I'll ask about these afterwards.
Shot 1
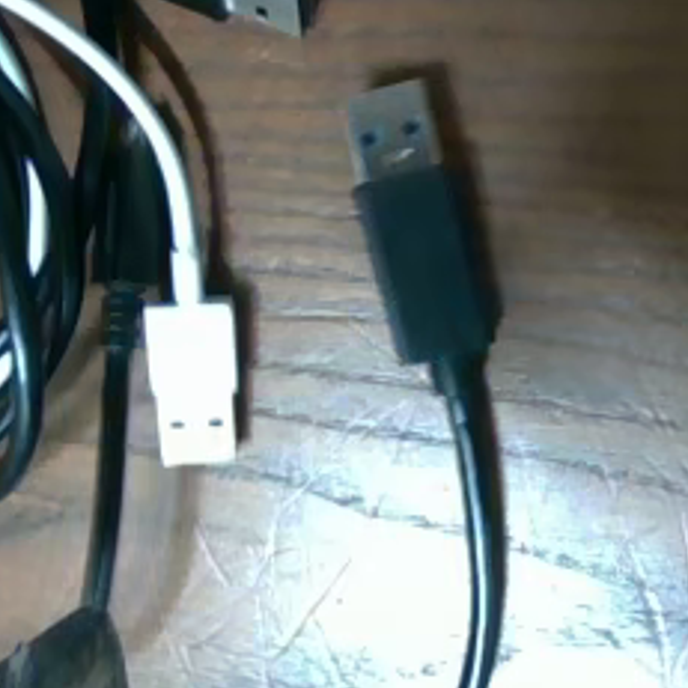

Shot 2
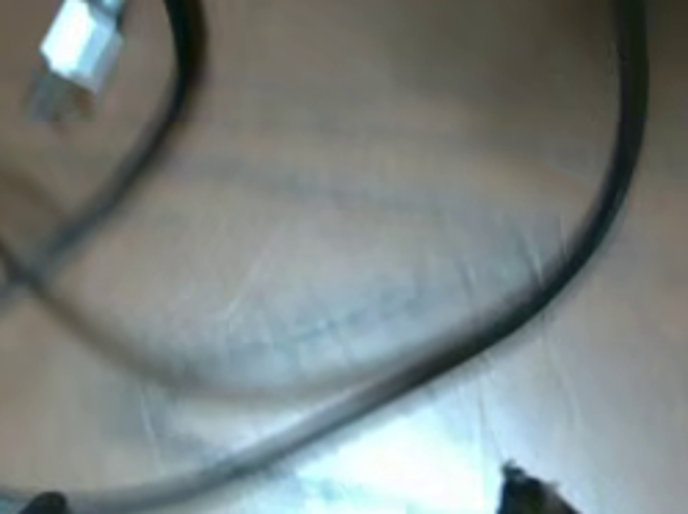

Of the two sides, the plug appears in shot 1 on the left.
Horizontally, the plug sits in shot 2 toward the left.
